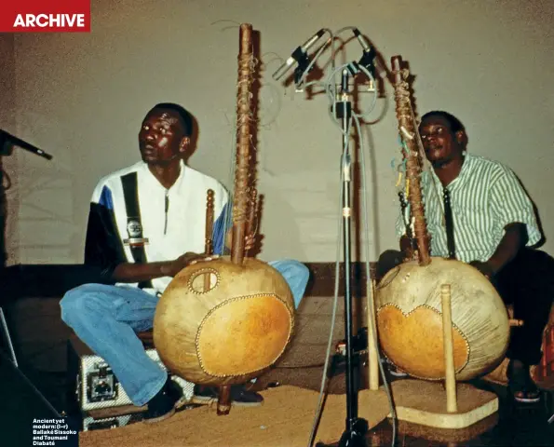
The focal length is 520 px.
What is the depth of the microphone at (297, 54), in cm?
208.2
